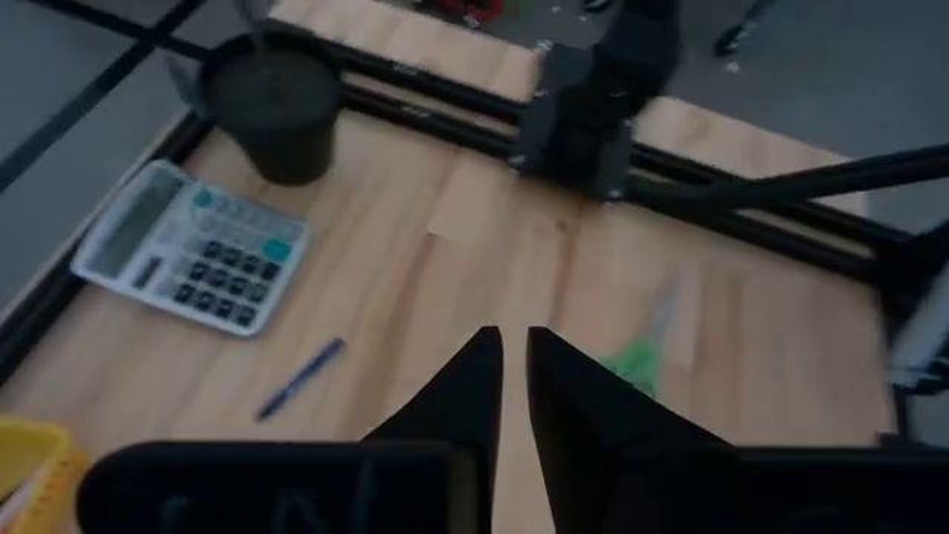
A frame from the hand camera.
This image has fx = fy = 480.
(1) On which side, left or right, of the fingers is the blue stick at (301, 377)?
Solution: Left.
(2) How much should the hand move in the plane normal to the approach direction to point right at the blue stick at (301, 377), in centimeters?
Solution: 15.4 centimeters to the left, 15.9 centimeters down.
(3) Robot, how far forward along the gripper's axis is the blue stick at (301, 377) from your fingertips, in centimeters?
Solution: 24.0 centimeters.
